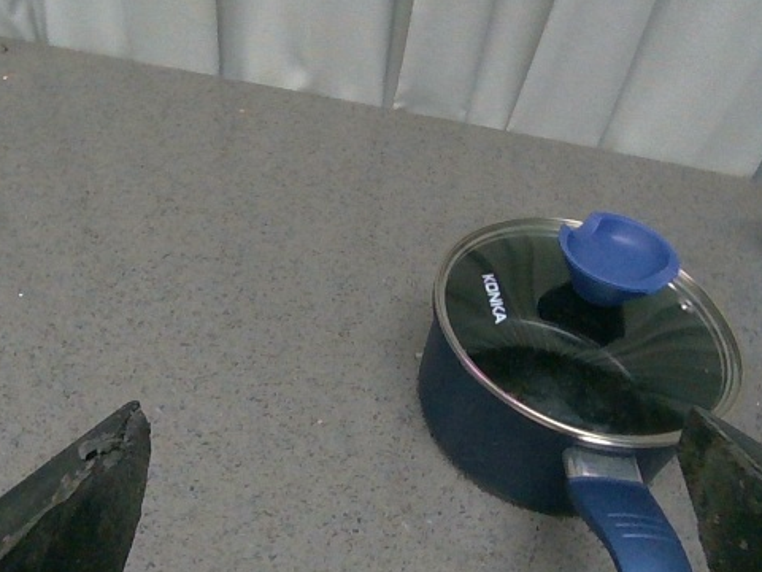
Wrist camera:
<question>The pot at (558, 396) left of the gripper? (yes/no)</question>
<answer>no</answer>
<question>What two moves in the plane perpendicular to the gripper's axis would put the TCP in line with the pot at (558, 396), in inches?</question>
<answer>right 3.5 inches, down 4.7 inches</answer>
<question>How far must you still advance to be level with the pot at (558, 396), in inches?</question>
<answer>6.4 inches</answer>
